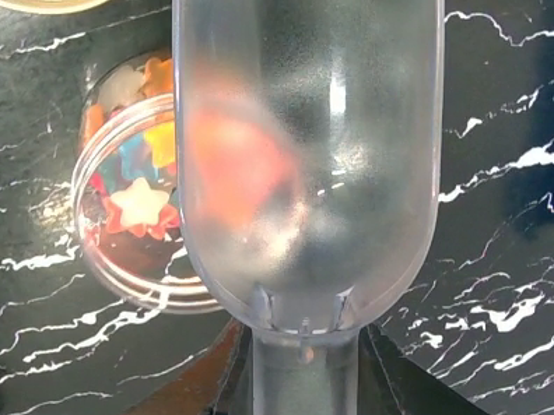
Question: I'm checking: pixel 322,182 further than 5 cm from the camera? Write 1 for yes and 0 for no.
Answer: 1

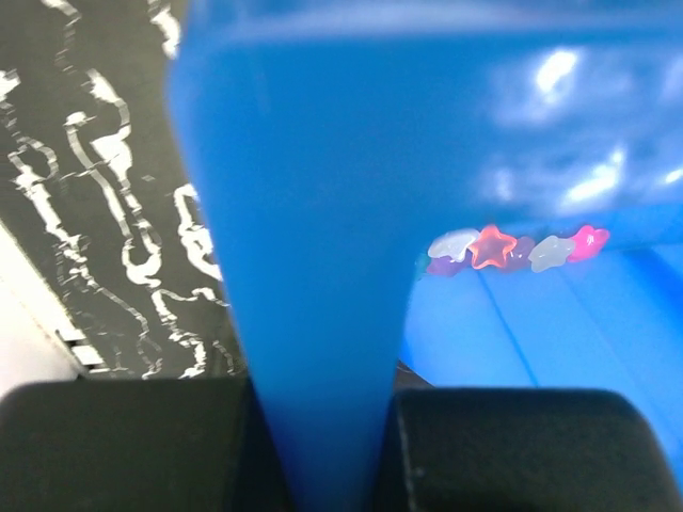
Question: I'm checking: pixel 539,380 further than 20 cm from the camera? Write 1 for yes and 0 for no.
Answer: 0

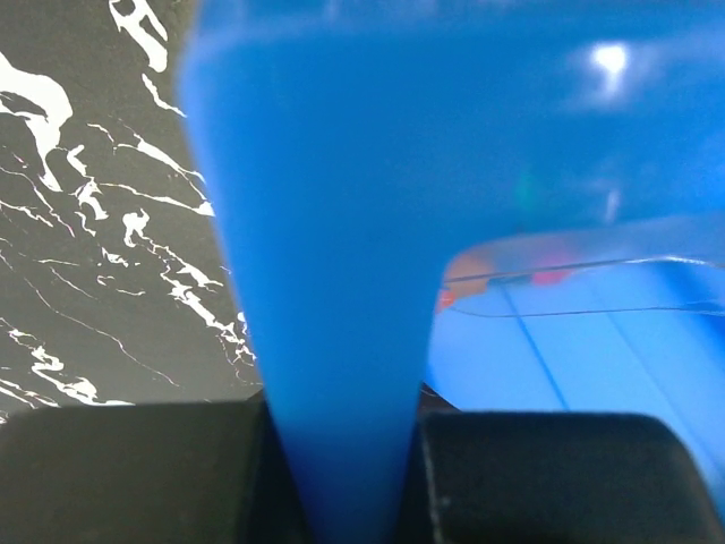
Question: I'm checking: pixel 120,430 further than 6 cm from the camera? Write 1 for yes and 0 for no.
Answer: 0

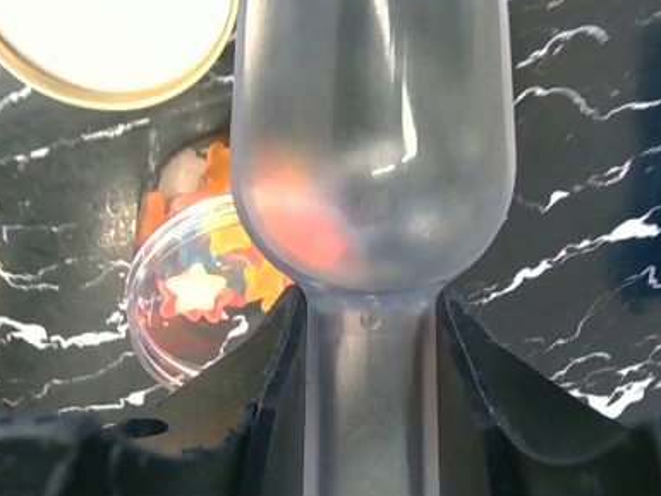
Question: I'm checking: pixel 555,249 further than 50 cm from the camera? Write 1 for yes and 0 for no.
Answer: 0

